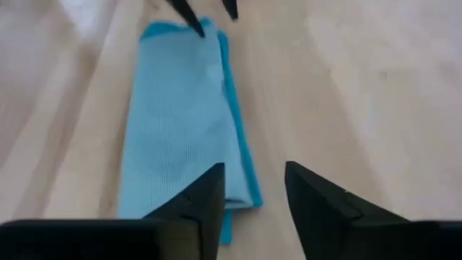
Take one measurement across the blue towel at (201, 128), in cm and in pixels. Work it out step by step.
Actual size ≈ 9.5 cm
Endpoints: (128, 122), (243, 133)
Size in the image = √((243 − 128)² + (133 − 122)²) = 116 px
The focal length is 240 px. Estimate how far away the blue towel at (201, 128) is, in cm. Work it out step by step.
Distance from the camera = focal length × actual size ÷ size in the image = 240 × 9.5 ÷ 116 = 19.7 cm
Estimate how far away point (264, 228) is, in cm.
14.9
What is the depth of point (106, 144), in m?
0.189
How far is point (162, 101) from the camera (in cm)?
20.5
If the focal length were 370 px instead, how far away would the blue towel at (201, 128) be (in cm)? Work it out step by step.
Distance from the camera = focal length × actual size ÷ size in the image = 370 × 9.5 ÷ 116 = 30.3 cm
